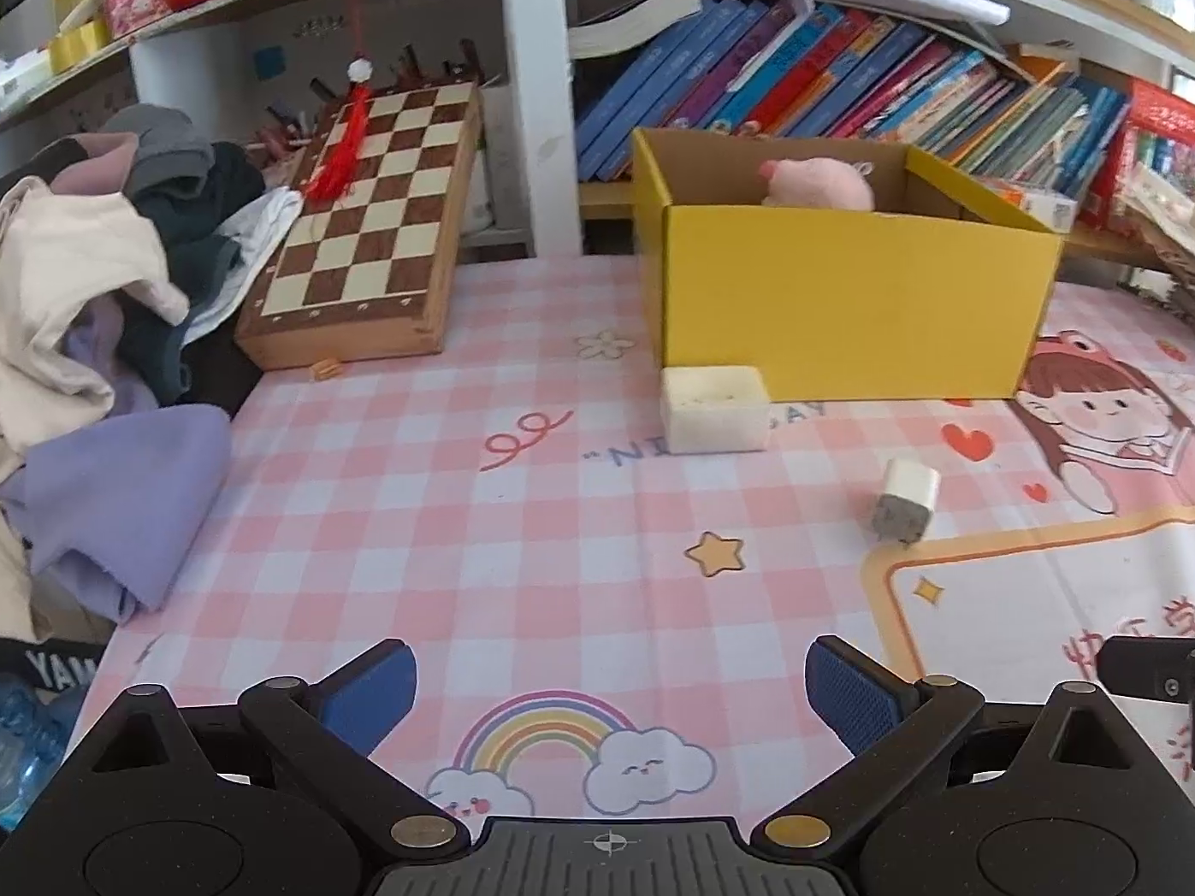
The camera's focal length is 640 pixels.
| the white eraser block at pixel (713, 407) aperture needed | 5 centimetres |
| 3D distance between the pink plush pig at pixel (799, 183) and the chessboard at pixel (357, 284) | 31 centimetres |
| larger camera distance the white eraser block at pixel (713, 407) or the pink plush pig | The pink plush pig |
